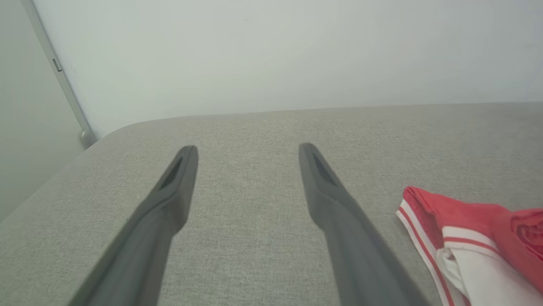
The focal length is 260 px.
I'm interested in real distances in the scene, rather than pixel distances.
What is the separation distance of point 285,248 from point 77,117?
839 mm

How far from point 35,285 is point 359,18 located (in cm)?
69.3

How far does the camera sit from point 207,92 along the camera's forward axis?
703 mm

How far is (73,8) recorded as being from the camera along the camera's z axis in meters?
0.604

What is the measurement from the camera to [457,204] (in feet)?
0.723

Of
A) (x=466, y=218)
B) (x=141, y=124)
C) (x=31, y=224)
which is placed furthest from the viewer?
(x=141, y=124)

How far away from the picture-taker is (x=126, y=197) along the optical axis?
1.033 ft

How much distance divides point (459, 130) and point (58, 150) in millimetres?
956

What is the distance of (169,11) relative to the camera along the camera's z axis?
23.30 inches

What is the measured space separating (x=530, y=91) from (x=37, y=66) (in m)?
1.285

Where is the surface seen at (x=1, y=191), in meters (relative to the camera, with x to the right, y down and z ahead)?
(-0.642, 0.095, 0.566)

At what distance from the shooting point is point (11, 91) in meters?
0.573

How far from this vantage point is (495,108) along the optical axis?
1.433ft

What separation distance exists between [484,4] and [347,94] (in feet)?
1.128

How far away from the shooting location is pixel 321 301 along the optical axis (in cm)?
20.3

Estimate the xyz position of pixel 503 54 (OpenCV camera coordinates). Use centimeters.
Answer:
(54.5, -23.0, 58.2)

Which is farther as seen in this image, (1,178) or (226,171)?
(1,178)

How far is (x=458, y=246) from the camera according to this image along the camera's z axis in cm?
19.0

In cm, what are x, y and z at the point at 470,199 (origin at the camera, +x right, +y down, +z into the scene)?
(20.2, 4.6, 26.5)

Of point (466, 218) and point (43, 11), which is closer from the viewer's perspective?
point (466, 218)

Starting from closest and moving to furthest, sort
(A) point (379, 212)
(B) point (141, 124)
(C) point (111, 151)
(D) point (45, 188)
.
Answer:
(A) point (379, 212)
(D) point (45, 188)
(C) point (111, 151)
(B) point (141, 124)

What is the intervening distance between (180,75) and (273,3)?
0.309 metres

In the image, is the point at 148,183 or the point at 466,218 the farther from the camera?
the point at 148,183
